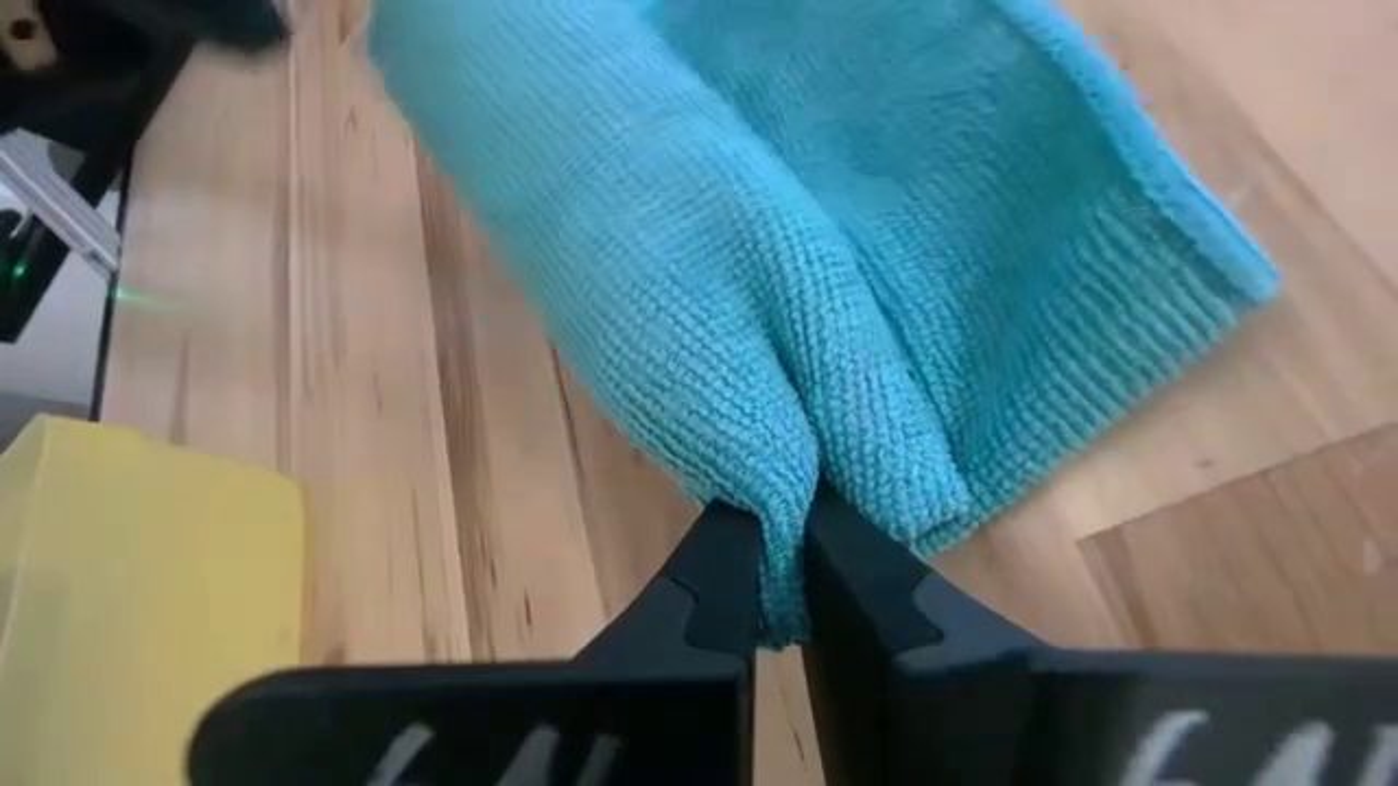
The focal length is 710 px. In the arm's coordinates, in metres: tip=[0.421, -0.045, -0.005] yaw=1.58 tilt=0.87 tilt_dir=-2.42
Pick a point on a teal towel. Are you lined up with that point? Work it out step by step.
Teal towel: at (813, 446)
Where the gripper would land if lowered vertically: (808, 519)
Error right in the image ≈ 0.008 m
Error up in the image ≈ 0.010 m
Image right, in the arm's axes = (cos(yaw), sin(yaw)) = (cos(1.58), sin(1.58)) = (-0.009, 1.000)
Image up, in the arm's axes = (-sin(yaw), cos(yaw)) = (-1.000, -0.009)
Move = error right × image right + error up × image up = 0.008 × (-0.009, 1.000) + 0.010 × (-1.000, -0.009) = (-0.010, 0.008) m
New position = tip + move = (0.421, -0.045) + (-0.010, 0.008) = (0.411, -0.037) m
Length of the move = √((-0.010)² + 0.008²) = 0.013 m
Lined up (within 0.02 m)? 0.013 < 0.02, so yes
